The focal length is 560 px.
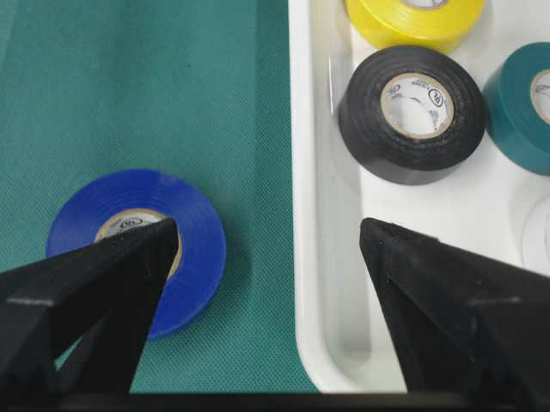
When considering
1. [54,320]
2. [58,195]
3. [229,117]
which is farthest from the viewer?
[229,117]

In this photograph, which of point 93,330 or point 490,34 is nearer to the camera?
point 93,330

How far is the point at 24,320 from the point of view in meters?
0.083

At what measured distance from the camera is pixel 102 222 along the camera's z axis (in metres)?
0.239

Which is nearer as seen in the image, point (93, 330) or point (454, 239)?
point (93, 330)

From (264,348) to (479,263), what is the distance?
0.157 m

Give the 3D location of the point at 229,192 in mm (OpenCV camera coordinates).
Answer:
(-21, -10, 271)

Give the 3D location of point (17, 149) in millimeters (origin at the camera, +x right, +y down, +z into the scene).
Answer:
(-120, -30, 264)

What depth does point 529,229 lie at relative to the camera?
0.910 ft

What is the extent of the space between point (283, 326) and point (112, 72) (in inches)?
6.03

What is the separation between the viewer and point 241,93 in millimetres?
288

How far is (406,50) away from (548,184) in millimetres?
103

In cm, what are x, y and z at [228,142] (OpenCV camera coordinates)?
(-2.2, -3.6, 27.9)

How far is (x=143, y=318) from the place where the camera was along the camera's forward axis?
0.433 ft

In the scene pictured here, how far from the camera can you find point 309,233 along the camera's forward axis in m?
0.224

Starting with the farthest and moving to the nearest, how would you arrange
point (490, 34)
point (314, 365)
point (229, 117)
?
1. point (490, 34)
2. point (229, 117)
3. point (314, 365)

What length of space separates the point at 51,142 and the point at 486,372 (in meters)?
0.238

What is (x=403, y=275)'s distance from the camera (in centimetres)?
11.9

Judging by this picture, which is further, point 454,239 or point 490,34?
point 490,34

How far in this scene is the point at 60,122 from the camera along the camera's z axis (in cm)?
27.1

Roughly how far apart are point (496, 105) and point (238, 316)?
0.559ft

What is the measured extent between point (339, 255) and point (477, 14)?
153 mm

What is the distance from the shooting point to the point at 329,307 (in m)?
0.254
